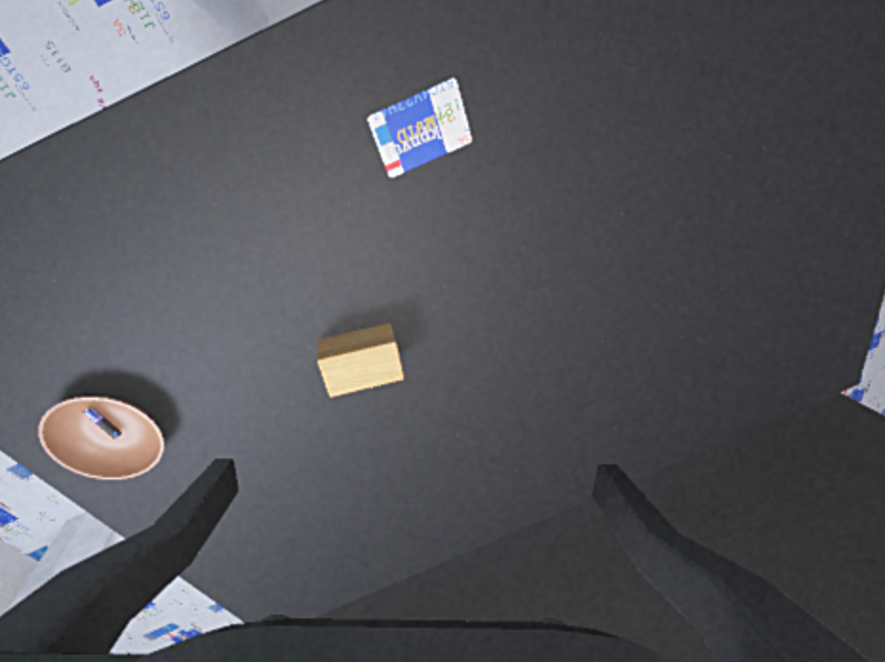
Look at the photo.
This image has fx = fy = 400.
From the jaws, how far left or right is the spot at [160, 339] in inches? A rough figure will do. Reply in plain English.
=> That's 11 inches left.
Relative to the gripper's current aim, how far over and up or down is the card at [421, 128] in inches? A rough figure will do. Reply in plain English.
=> Just 0 inches right and 6 inches up.
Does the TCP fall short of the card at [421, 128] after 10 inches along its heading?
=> yes
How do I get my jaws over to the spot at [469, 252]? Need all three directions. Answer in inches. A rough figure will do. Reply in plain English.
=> To get to the spot at [469, 252]: 2 inches right, 1 inch up and 14 inches forward.
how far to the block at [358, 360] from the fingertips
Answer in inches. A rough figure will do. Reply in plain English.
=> The gap is 13 inches.
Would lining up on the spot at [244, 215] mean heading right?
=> no
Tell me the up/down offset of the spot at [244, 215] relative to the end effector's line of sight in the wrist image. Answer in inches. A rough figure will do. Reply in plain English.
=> About 3 inches up.
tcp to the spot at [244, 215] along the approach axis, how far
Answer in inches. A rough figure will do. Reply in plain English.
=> 12 inches.
